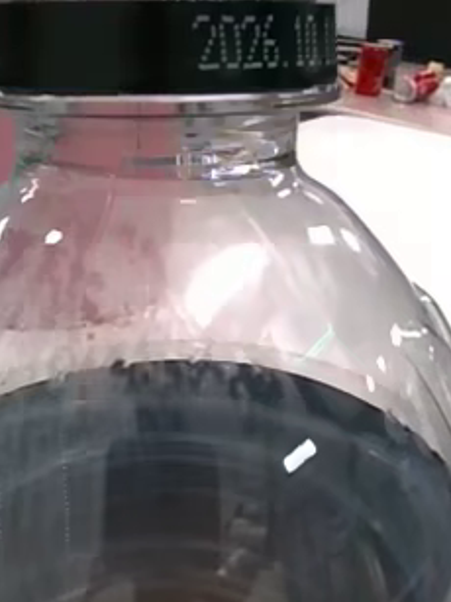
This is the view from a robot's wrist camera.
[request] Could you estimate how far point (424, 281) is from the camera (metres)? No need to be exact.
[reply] 0.49 m or so.
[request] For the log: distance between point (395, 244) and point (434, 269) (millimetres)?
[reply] 46 mm or so.
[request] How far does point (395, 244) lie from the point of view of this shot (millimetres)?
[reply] Point (395, 244) sits about 548 mm away.
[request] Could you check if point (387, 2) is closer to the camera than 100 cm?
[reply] nope
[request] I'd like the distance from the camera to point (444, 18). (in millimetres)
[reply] Approximately 2193 mm.
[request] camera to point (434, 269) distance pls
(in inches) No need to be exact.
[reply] About 20 in.
